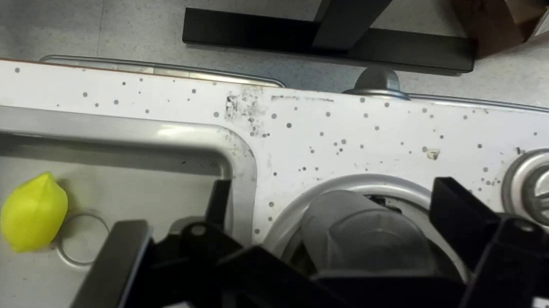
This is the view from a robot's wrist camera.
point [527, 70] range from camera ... 32.2 in.
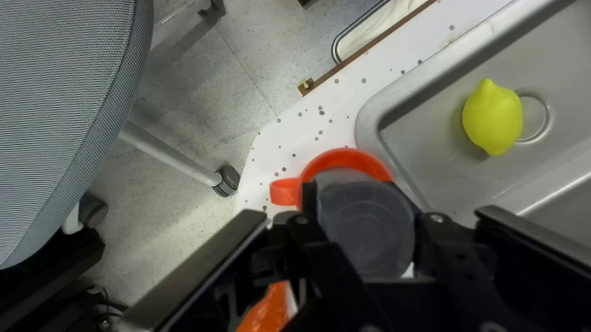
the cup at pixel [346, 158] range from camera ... 7.6 in.
